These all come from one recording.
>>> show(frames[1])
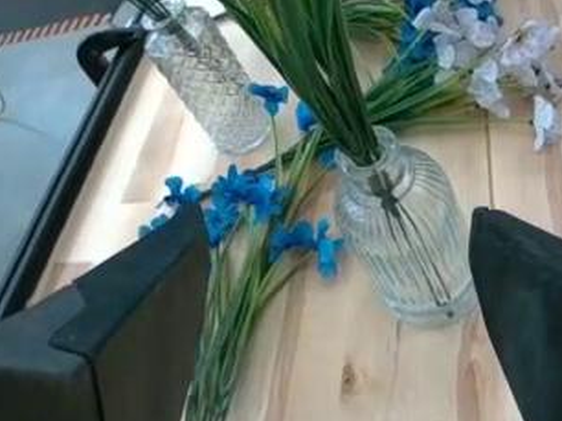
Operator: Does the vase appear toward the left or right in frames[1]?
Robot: right
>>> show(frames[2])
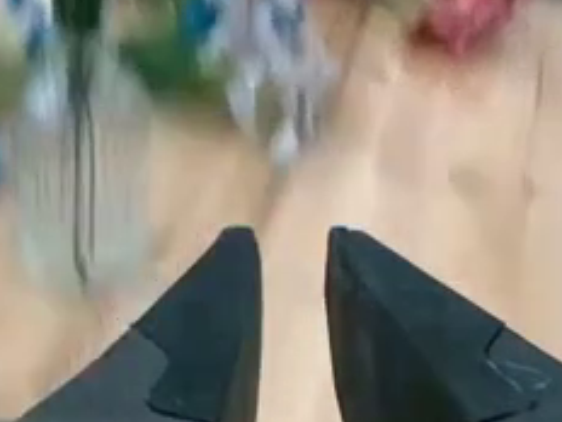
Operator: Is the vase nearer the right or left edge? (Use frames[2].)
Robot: left
